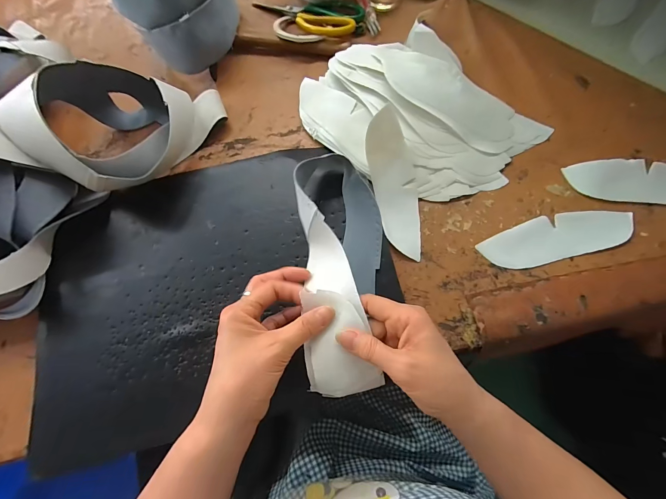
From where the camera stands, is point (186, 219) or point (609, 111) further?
point (609, 111)

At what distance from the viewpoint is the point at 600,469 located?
891 millimetres

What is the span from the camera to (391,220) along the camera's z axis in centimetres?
40.4

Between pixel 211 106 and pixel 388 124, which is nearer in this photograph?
pixel 388 124

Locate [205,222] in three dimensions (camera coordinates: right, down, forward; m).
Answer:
(-0.160, -0.034, 0.384)

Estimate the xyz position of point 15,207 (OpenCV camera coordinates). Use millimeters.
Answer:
(-344, -46, 332)

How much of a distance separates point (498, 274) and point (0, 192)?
1.872 ft

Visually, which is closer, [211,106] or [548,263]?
[548,263]

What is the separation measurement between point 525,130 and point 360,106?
0.779ft

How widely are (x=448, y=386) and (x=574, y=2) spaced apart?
64.9 centimetres

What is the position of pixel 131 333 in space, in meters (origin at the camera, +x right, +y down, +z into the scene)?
(-0.228, 0.095, 0.345)

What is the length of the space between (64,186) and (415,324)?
0.427m

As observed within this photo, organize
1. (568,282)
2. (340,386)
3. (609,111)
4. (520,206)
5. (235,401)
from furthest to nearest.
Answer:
(609,111), (520,206), (568,282), (340,386), (235,401)

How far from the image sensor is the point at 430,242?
1.296ft

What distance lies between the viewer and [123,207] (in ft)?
1.307

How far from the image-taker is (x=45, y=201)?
34.8 centimetres

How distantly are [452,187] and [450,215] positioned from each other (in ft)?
0.124

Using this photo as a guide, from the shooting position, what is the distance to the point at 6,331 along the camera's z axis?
0.363m

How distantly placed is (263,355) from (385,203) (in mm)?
255

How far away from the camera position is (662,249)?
14.98 inches

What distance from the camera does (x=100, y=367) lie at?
0.333 m

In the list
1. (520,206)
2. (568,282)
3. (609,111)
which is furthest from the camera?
(609,111)

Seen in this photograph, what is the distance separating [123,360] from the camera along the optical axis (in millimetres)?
337
